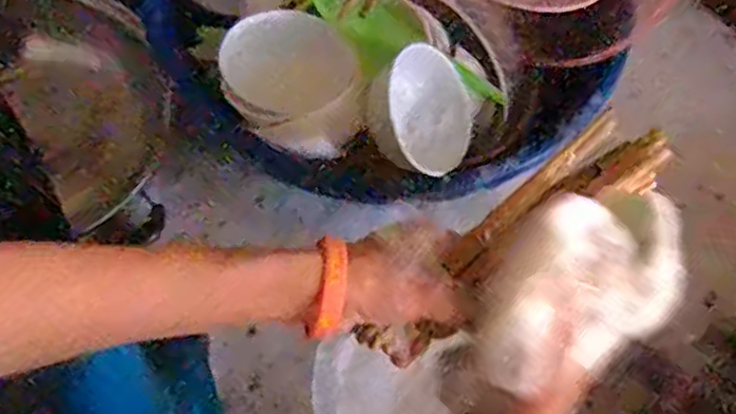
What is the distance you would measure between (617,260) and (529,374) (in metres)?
0.082

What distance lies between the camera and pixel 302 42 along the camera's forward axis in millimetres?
627

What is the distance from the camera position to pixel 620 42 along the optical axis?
25.06 inches

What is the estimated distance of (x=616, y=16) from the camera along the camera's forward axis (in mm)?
644

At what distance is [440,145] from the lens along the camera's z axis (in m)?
0.677

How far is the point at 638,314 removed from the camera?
16.81 inches

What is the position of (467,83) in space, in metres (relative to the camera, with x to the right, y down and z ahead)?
(0.090, -0.111, 0.662)

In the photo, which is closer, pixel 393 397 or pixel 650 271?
pixel 650 271

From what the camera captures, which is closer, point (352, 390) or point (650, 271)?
point (650, 271)

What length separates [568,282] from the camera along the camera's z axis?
40.7cm

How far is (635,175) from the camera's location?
499 mm

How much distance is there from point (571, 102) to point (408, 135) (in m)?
0.148

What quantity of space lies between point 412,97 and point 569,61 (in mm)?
151

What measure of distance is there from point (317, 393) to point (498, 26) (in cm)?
36.7

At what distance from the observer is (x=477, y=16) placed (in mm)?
680

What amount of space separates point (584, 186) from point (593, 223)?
0.095 metres

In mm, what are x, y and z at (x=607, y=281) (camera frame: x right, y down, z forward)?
(137, 43, 413)

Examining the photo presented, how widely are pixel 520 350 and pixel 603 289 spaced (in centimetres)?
5.9

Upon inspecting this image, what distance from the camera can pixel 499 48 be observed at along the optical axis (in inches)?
26.43

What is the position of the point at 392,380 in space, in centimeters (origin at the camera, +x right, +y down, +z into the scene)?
(2.2, 15.2, 65.4)
